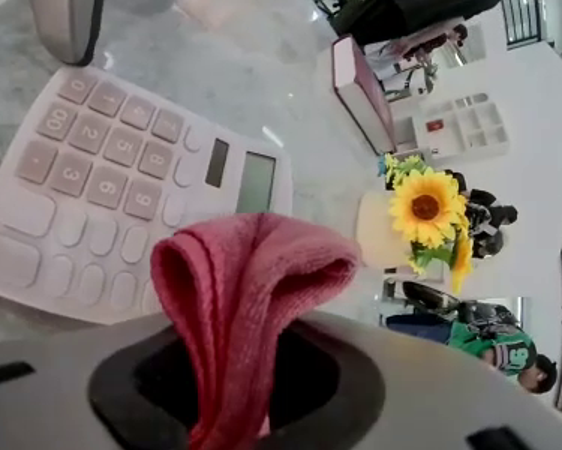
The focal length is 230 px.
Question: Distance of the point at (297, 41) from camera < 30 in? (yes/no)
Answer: yes

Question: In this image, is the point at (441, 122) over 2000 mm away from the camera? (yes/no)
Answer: yes

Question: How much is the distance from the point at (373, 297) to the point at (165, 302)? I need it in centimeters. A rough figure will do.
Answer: 40

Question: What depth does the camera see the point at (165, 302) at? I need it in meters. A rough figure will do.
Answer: 0.08

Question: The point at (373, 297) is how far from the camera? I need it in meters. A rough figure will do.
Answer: 0.40

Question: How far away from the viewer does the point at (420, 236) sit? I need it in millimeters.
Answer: 261

